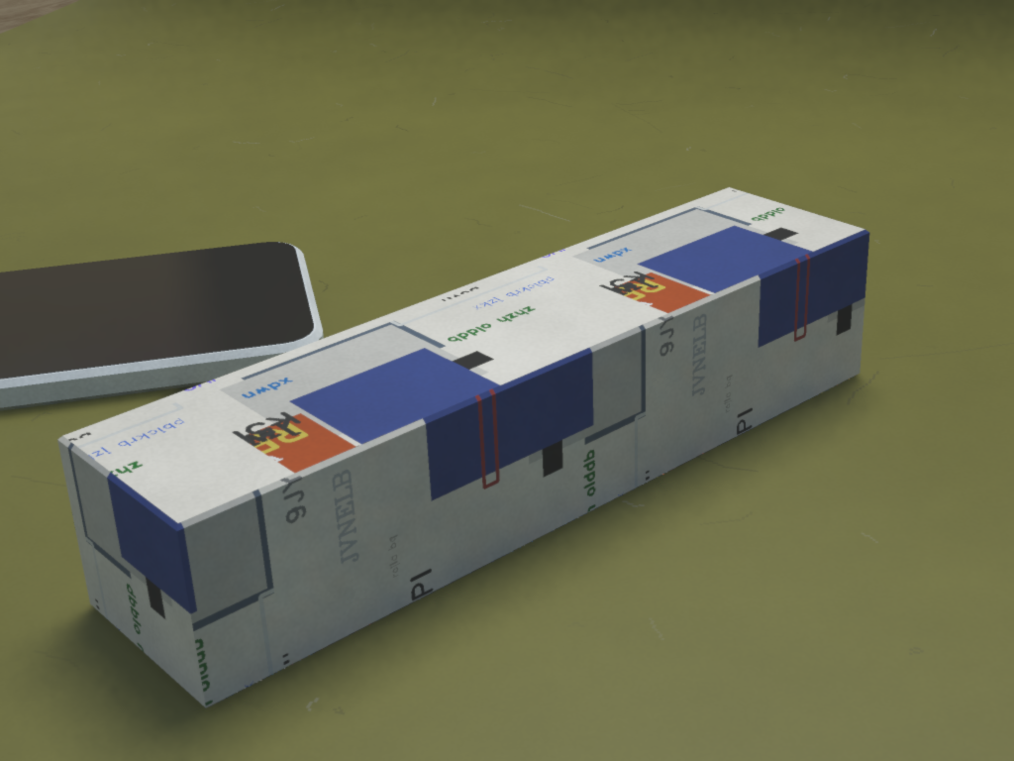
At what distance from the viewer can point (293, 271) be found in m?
0.412

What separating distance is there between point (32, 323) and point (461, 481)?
15.8cm

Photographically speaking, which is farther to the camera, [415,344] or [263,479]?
[415,344]

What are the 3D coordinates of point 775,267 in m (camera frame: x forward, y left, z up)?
(0.328, -0.058, 0.024)

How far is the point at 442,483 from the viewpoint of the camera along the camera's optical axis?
0.281 metres

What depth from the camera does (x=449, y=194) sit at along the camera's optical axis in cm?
48.6

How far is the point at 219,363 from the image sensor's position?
0.369 meters

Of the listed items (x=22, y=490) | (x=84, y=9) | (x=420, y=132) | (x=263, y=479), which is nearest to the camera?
(x=263, y=479)

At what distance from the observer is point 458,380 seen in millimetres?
286

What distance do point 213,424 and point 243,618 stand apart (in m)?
0.037

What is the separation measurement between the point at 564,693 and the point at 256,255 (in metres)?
0.202

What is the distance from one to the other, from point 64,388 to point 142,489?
119mm

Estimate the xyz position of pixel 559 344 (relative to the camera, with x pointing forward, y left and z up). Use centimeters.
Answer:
(29.8, -1.0, 0.7)

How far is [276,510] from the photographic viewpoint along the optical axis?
25.7 centimetres

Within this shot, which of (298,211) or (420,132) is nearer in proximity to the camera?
(298,211)

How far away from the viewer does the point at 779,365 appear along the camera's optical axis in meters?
0.339

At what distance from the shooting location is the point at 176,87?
2.003 ft
